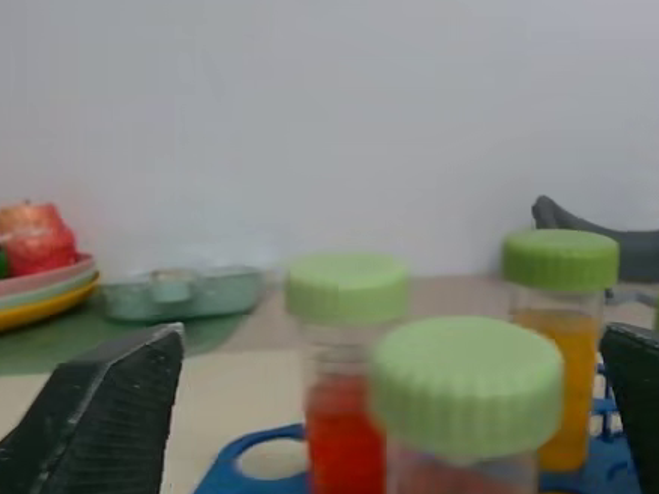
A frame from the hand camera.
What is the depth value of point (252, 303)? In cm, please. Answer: 59.0
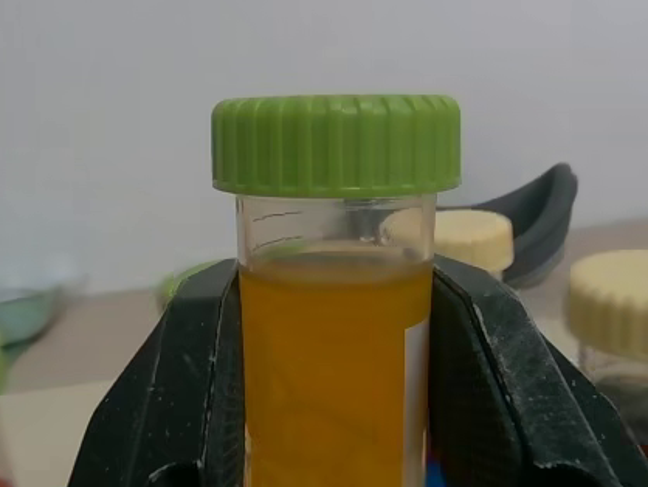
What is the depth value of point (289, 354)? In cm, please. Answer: 8.4
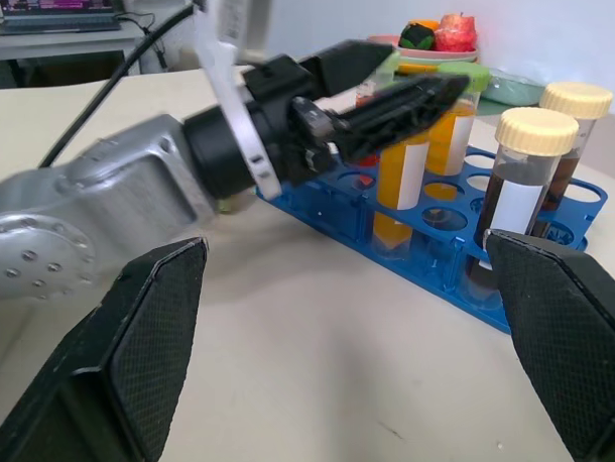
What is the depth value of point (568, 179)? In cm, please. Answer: 26.1
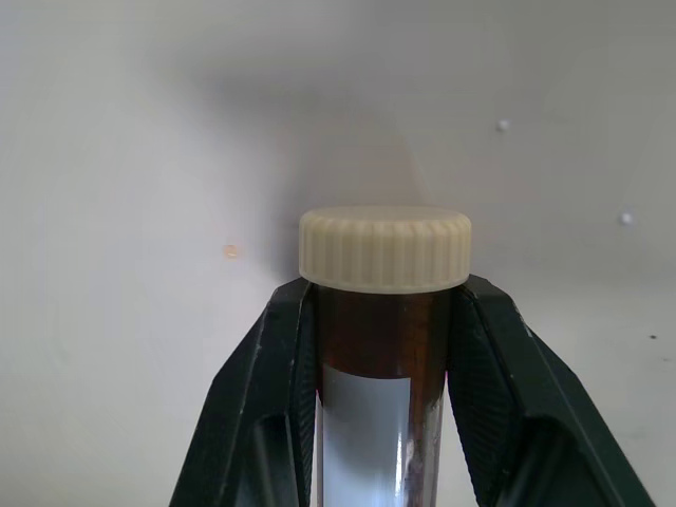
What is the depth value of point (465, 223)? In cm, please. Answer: 8.0
